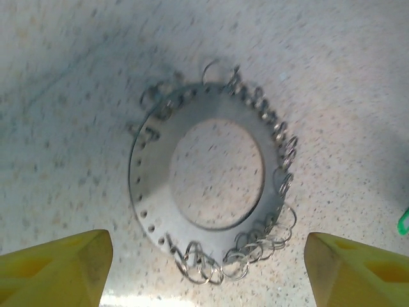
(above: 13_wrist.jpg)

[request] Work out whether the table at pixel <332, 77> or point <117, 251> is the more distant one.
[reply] the table at pixel <332, 77>
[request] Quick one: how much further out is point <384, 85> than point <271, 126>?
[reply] ~10.2 cm
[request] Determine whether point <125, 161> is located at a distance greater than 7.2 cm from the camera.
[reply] yes
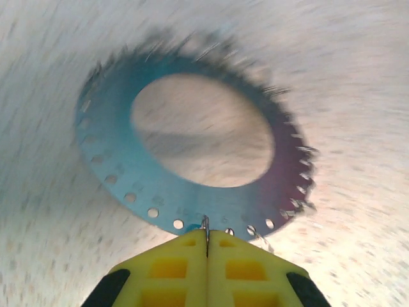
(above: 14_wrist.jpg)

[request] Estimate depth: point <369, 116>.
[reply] ~21.7 cm
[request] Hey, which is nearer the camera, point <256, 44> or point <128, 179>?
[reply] point <128, 179>
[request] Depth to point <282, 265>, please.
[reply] ~6.7 cm
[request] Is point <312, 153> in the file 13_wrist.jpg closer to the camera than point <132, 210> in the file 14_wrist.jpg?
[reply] no
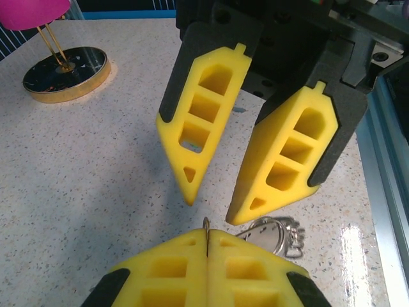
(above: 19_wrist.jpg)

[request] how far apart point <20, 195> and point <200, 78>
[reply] ~32.5 cm
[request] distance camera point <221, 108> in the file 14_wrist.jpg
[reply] ~19.1 cm
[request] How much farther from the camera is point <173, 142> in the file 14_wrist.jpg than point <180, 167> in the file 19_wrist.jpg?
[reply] 8.4 cm
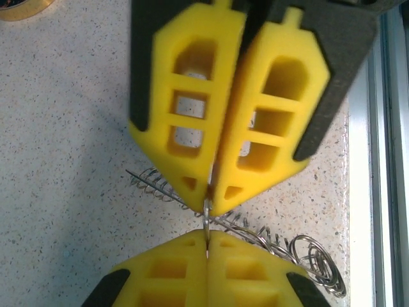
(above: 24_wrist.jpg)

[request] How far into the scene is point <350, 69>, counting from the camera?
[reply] ~6.1 cm
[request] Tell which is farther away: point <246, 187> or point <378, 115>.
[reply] point <378, 115>
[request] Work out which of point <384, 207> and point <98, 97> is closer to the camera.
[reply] point <384, 207>
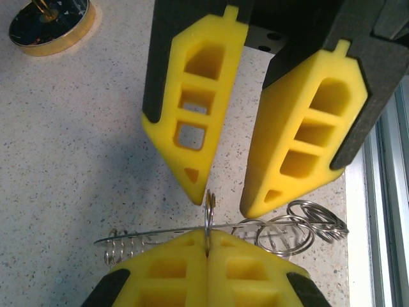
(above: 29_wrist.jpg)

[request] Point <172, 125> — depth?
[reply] ~7.9 cm
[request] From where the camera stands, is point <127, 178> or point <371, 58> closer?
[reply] point <371, 58>
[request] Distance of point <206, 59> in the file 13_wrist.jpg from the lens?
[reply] ~19.4 cm
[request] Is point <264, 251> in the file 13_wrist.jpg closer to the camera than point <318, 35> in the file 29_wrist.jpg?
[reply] no
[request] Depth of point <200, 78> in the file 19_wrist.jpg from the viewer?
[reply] ~9.3 cm
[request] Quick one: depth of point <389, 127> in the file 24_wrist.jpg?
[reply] ~24.9 cm
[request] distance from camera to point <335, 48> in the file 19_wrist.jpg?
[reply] ~9.1 cm
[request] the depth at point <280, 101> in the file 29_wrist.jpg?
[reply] ~9.1 cm
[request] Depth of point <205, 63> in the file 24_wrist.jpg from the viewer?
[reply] ~7.3 cm
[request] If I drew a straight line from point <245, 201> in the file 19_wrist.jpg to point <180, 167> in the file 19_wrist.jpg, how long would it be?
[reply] ~2.9 cm
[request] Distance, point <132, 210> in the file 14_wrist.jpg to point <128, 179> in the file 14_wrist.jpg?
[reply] ~2.1 cm
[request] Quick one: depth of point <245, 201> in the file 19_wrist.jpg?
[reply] ~10.0 cm
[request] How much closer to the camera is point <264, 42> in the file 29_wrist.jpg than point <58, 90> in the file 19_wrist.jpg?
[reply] 30.0 cm
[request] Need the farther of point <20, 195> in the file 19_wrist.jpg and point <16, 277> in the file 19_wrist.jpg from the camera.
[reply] point <20, 195> in the file 19_wrist.jpg
